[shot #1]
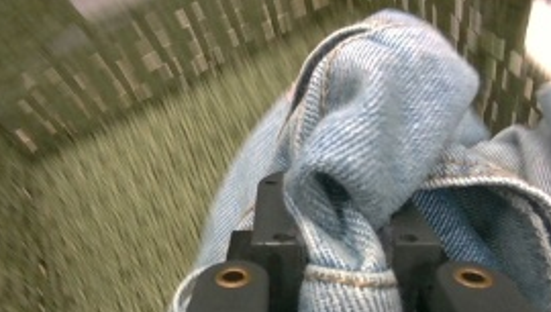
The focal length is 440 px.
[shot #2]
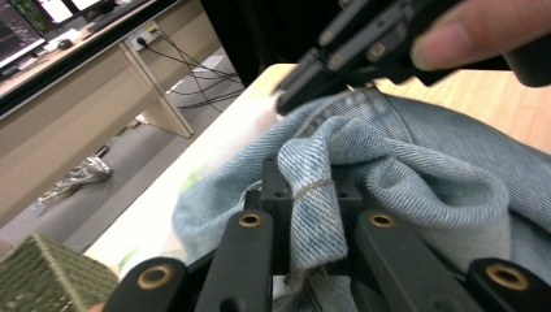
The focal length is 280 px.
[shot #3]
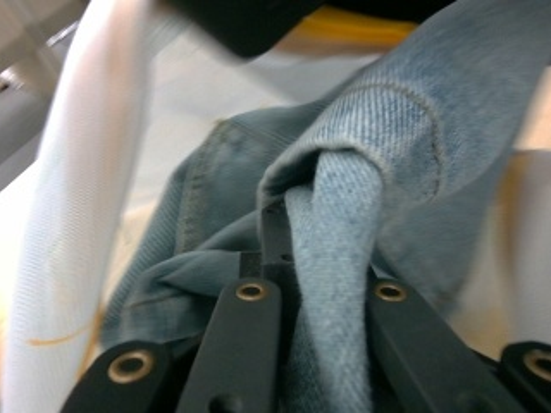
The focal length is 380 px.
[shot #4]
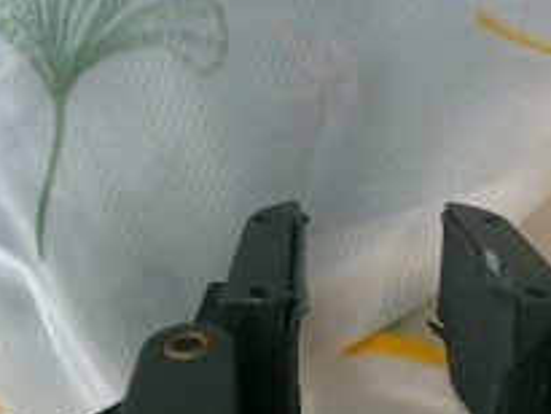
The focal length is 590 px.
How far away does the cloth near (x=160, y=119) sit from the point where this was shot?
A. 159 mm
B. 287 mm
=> A
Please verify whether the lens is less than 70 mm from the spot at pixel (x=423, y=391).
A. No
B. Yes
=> A
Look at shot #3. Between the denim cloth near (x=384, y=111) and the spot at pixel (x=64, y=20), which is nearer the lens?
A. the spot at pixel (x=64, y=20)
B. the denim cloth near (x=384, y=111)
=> B
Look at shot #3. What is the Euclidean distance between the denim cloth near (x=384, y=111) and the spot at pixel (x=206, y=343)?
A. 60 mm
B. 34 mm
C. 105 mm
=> A
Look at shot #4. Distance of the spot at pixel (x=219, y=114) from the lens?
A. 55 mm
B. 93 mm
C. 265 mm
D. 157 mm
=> D
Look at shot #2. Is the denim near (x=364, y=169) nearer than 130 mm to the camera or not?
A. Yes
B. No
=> A
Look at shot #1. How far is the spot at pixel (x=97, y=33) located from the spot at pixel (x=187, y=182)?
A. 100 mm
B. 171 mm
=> A
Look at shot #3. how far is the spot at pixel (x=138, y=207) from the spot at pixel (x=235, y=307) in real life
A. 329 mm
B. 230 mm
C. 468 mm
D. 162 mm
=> A
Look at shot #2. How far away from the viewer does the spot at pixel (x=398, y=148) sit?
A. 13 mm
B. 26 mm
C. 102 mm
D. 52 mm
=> C
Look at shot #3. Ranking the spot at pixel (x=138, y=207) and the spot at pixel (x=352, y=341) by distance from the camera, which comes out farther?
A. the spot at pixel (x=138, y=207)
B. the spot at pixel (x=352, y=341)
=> A
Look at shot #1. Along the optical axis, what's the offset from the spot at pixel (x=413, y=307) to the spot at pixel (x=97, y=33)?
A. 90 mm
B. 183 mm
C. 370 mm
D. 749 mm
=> B
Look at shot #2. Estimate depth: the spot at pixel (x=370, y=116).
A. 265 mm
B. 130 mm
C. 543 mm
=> B
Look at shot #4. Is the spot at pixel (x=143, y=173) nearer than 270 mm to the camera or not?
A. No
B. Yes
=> B
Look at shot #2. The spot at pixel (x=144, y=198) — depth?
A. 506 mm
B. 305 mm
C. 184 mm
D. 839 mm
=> A
